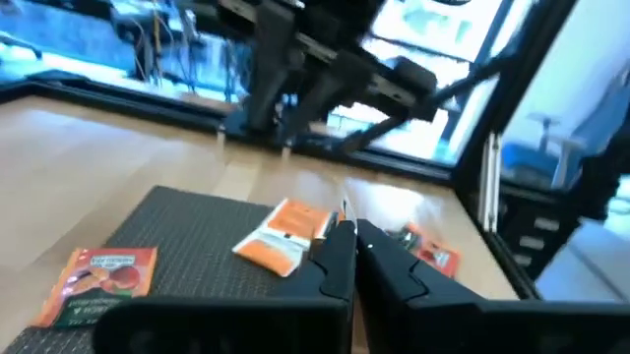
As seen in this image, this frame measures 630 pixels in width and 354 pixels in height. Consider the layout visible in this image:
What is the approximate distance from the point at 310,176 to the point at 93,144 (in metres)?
0.301

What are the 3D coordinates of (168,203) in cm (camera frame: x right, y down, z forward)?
(-16.8, 2.5, 35.8)

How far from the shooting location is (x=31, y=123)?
430 millimetres

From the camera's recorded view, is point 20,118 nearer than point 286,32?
No

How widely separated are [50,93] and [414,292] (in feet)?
2.117

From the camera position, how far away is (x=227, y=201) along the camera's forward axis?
1.271 feet

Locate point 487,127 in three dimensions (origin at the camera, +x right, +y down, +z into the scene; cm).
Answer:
(27.3, -8.6, 50.8)

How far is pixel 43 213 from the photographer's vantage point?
0.990 feet

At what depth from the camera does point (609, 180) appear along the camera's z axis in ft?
1.822

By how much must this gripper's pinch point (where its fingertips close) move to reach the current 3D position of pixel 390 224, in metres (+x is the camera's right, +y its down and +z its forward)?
(0.087, 0.040, 0.319)

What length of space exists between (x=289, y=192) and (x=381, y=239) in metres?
0.357

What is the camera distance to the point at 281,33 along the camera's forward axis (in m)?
0.226

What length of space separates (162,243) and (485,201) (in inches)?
17.63

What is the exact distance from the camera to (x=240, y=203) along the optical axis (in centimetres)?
38.9

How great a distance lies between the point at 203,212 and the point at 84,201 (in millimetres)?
120

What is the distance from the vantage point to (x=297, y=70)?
0.258 m

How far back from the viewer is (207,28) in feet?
2.710

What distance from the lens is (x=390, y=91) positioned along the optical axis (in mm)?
250

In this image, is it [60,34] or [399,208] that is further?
[60,34]

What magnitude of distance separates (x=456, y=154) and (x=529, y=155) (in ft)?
7.342

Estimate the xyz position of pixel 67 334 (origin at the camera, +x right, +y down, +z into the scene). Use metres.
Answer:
(-0.171, 0.105, 0.215)

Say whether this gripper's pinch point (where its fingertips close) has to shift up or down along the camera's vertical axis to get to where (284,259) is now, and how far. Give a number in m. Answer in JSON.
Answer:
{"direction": "down", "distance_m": 0.058}

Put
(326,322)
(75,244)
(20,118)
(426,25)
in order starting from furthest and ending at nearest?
(426,25)
(20,118)
(75,244)
(326,322)

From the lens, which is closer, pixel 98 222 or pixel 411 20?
pixel 98 222

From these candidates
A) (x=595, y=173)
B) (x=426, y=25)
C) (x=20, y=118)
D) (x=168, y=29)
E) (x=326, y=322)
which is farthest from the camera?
(x=426, y=25)

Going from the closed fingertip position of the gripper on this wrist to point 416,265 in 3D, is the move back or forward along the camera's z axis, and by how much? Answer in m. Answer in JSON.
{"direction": "back", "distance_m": 0.037}

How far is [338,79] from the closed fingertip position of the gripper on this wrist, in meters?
0.151
